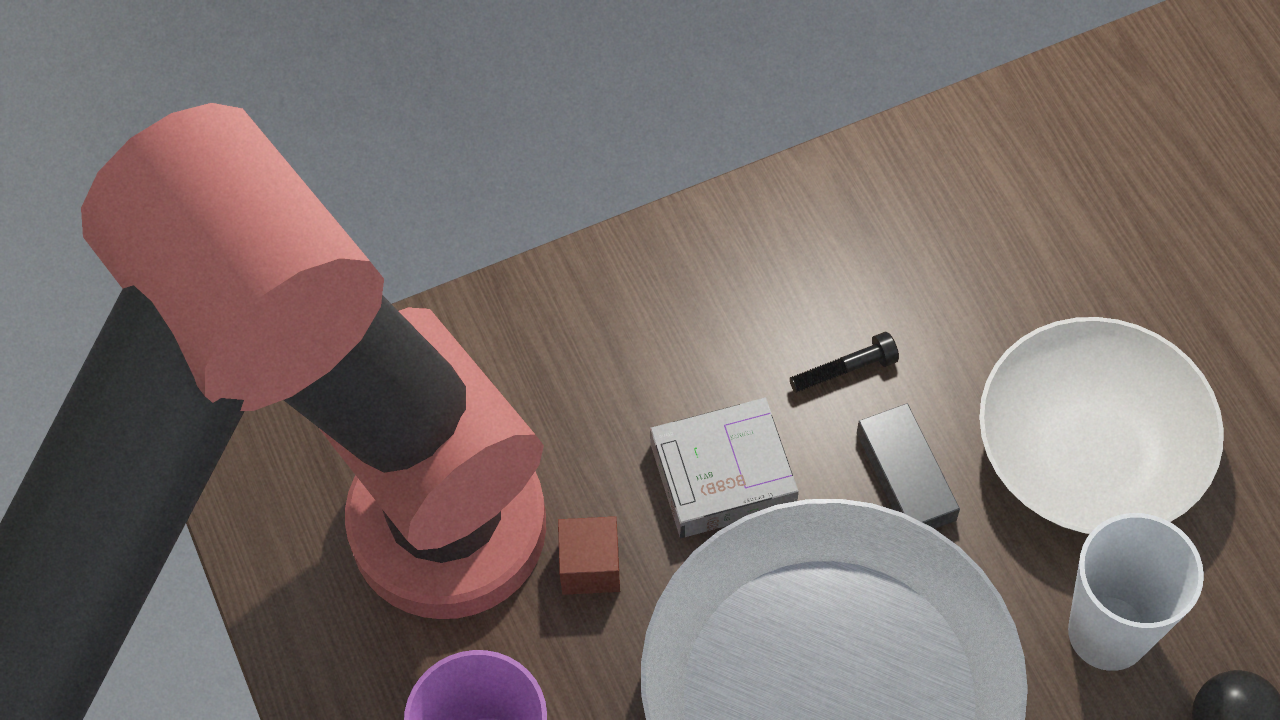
The camera is separated from the bolt near (849,362) by 4.8 feet.
From the lens, the cup near (1132,587) is about 4.5 feet away.
From the camera's viewpoint, the farther of the bowl near (1100,423) and pixel (469,170) is pixel (469,170).
The depth at pixel (1081,498) is 4.7 feet.
